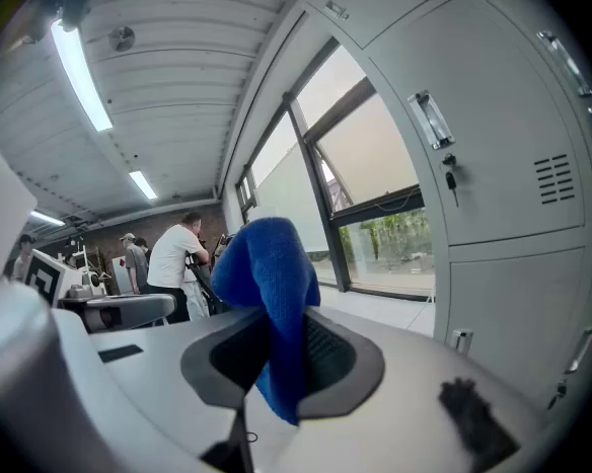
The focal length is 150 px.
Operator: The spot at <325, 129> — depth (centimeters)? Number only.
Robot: 116.3
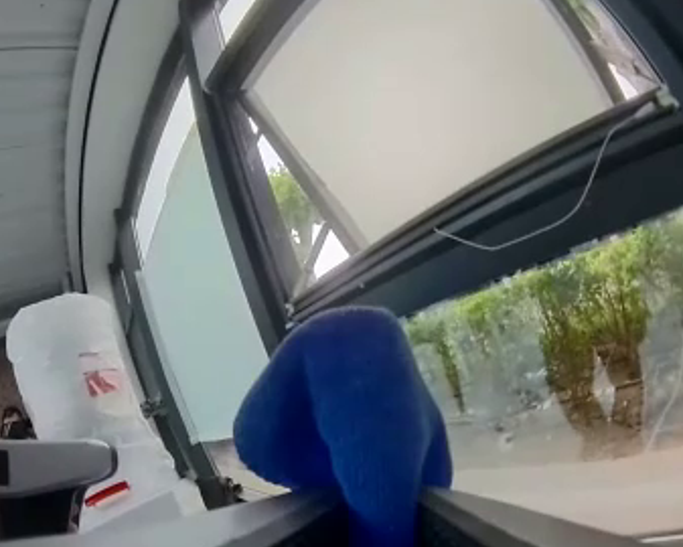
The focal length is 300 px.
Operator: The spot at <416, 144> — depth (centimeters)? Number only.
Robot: 70.0
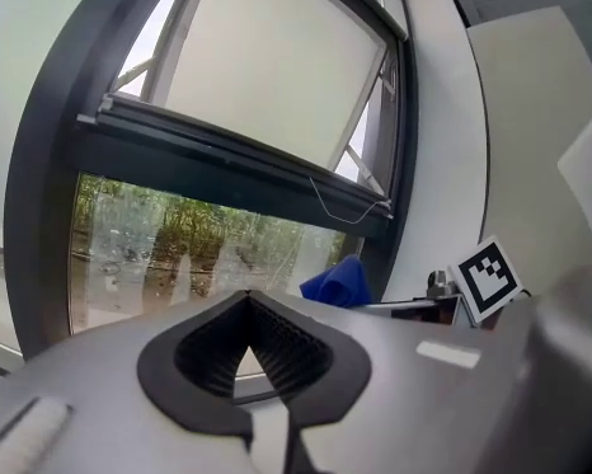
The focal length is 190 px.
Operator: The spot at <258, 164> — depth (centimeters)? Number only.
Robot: 32.8
